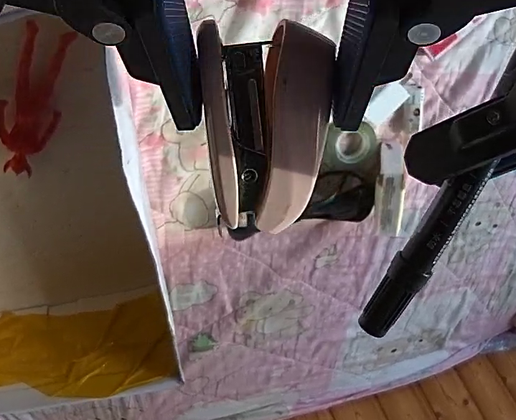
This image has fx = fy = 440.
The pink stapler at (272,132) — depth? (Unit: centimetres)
11.4 cm
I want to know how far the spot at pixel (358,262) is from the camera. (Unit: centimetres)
50.6 cm
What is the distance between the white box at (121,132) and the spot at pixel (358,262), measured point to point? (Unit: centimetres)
36.1 cm
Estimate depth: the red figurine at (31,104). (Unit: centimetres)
28.4 cm
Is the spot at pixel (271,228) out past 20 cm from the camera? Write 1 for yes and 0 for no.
0
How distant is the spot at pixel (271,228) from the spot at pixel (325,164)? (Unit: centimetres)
28.6 cm
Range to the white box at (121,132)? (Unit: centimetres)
21.2 cm
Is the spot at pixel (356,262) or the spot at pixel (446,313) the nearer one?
The spot at pixel (356,262)
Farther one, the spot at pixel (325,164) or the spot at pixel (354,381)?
The spot at pixel (354,381)
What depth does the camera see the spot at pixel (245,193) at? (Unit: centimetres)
12.4 cm
